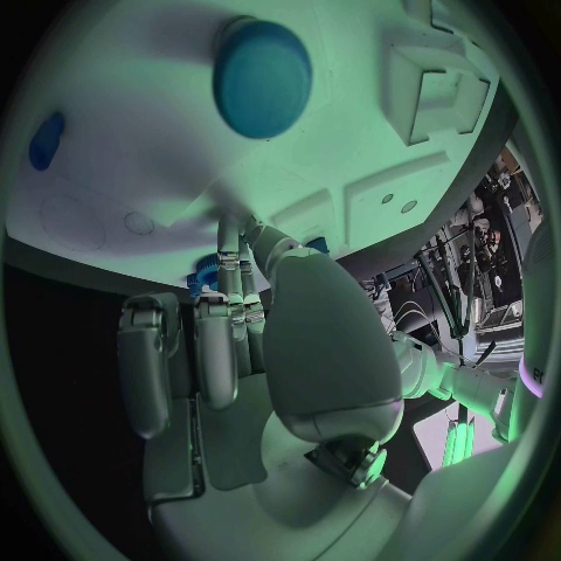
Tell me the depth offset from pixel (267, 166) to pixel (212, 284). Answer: Roughly 8.2 centimetres.
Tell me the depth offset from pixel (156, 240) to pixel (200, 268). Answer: Roughly 4.8 centimetres.
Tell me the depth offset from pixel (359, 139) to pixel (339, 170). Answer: Roughly 2.1 centimetres.
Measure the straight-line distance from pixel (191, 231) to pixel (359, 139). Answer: Approximately 13.6 centimetres.
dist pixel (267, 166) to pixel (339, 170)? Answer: Looks like 5.3 centimetres.
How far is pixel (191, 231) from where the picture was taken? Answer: I'd estimate 11.6 centimetres.
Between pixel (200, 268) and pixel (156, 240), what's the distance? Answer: They're about 5.5 centimetres apart.
